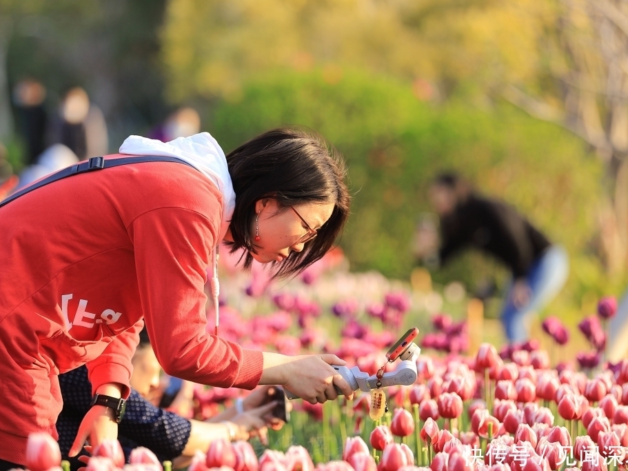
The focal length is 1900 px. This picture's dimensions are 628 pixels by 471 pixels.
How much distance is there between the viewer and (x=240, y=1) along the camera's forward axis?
4458 cm

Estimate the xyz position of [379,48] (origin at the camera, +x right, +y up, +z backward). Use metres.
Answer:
(1.41, 4.03, -41.04)

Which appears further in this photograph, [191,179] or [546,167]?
[546,167]

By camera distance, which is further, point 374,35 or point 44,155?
point 374,35

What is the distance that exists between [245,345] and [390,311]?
1.68 metres

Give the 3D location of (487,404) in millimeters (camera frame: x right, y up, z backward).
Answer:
(591, -577, -6497)

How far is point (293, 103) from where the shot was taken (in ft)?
68.8

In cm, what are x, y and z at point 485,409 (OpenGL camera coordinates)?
(51, -51, -561)

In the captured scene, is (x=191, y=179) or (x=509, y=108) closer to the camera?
(x=191, y=179)

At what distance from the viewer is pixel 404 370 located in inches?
180

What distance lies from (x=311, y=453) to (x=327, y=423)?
0.54m

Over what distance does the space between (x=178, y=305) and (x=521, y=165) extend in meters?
15.2

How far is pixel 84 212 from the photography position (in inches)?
169

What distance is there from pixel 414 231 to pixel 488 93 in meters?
9.81

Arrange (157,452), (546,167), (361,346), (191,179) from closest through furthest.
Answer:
(191,179) < (157,452) < (361,346) < (546,167)

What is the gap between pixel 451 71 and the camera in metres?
37.4

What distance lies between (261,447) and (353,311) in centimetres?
401

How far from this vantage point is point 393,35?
40.4 m

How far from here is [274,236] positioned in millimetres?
4578

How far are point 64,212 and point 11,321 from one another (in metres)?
0.27

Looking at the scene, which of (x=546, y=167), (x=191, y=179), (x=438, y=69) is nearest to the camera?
(x=191, y=179)

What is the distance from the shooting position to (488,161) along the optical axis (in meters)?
19.3

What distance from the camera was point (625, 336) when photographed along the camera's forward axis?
31.0 feet
